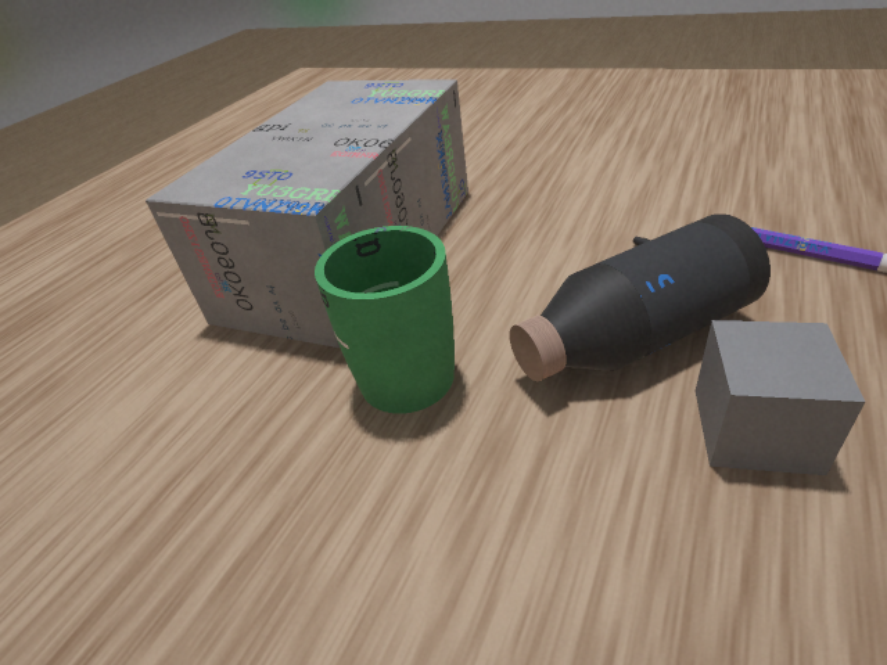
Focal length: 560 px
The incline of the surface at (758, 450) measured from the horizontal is 90 degrees.
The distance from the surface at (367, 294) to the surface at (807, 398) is 17.7 cm.
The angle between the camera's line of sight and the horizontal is 40 degrees.
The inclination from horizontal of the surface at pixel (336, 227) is 90 degrees.
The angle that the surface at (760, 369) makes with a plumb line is 90 degrees.
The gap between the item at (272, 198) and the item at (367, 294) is 1.1 cm.
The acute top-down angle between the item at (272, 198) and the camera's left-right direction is 69 degrees.
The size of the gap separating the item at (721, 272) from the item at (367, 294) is 2.8 cm.
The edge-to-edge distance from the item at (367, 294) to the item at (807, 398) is 11.9 cm.
